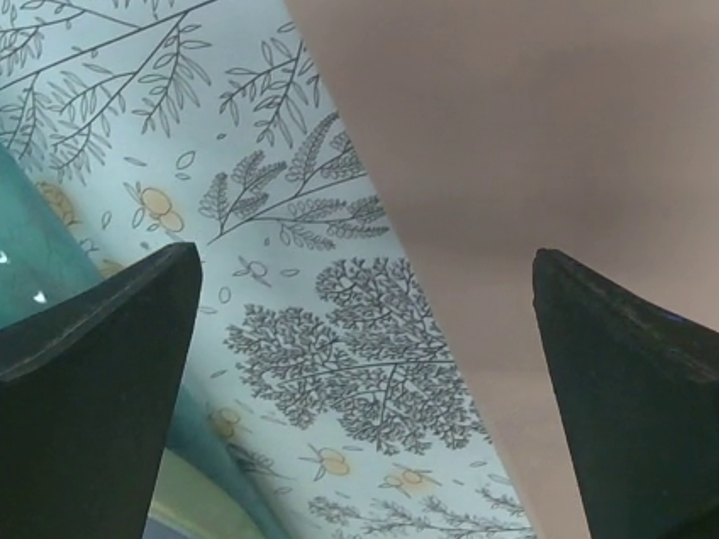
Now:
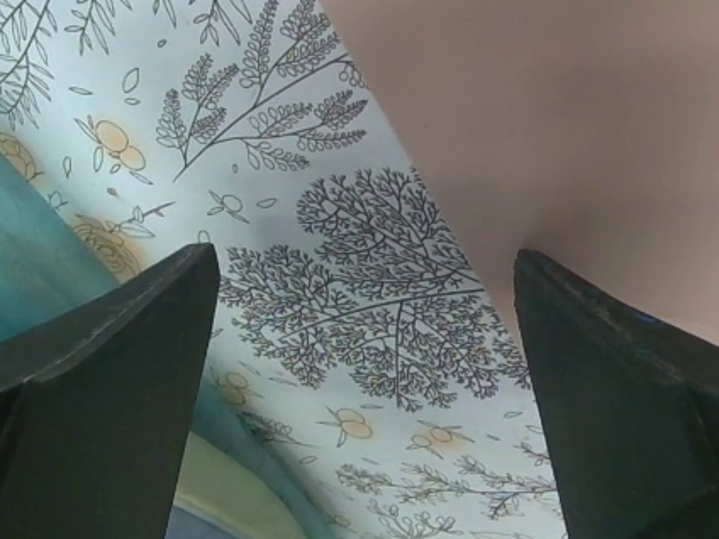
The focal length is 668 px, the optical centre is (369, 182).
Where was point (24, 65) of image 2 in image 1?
[85, 133]
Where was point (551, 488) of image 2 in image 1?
[503, 529]
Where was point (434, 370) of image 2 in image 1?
[415, 422]
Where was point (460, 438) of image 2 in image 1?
[429, 480]
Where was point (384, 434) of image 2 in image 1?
[359, 473]
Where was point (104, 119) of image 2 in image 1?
[152, 187]
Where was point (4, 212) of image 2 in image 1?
[32, 249]
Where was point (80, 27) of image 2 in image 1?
[147, 113]
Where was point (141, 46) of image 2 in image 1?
[201, 135]
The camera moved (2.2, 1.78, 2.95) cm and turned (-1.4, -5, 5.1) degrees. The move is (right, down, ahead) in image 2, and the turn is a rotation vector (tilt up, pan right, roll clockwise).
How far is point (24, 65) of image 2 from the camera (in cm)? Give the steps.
Same point in image 1: (85, 133)
Lens distortion: small
With the camera's turn undone = (85, 133) rotated by (1.4, 5, -5.1) degrees = (147, 141)
Shift in x = 147 - 24 = 123 px
Pixels from centre = 147 - 369 = -222 px
Depth = (focal length × move right - pixels from centre × move ahead) / shift = (668 × 2.2 - (-222) × 2.95) / 123 = (1469.6 - (-654.9)) / 123 = 2124.5 / 123 = 17.3 cm
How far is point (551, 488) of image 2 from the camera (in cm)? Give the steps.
Same point in image 1: (503, 529)
Lens distortion: small
With the camera's turn undone = (503, 529) rotated by (1.4, 5, -5.1) degrees = (593, 500)
Shift in x = 593 - 551 = 42 px
Pixels from centre = 593 - 369 = 224 px
Depth = (focal length × move right - pixels from centre × move ahead) / shift = (668 × 2.2 - 224 × 2.95) / 42 = (1469.6 - 660.8) / 42 = 808.8 / 42 = 19.3 cm
